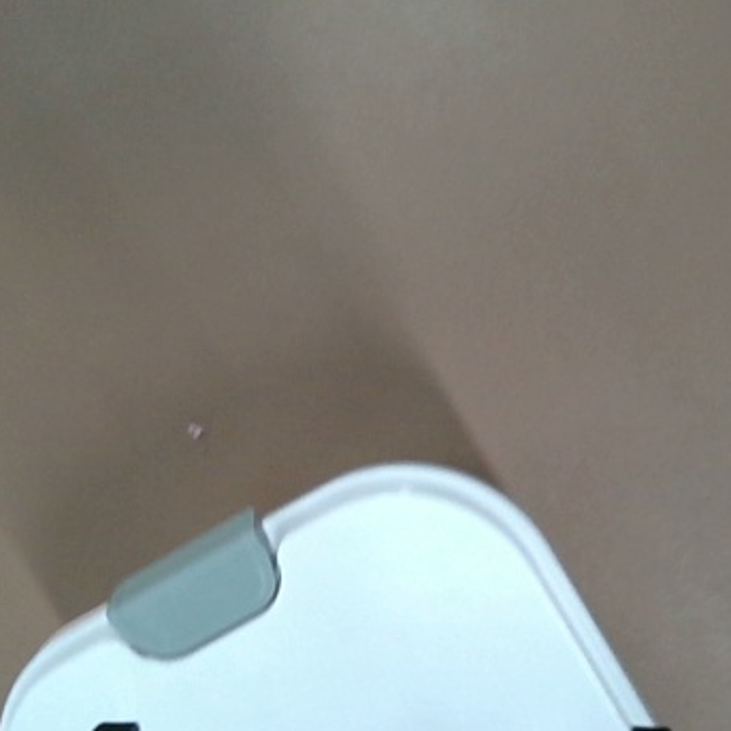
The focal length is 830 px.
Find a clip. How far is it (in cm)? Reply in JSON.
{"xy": [192, 585], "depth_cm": 29.4}
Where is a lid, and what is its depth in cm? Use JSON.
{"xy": [391, 621], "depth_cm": 29.8}
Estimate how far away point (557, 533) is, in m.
0.448
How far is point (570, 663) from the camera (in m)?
0.300
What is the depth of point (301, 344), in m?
0.440
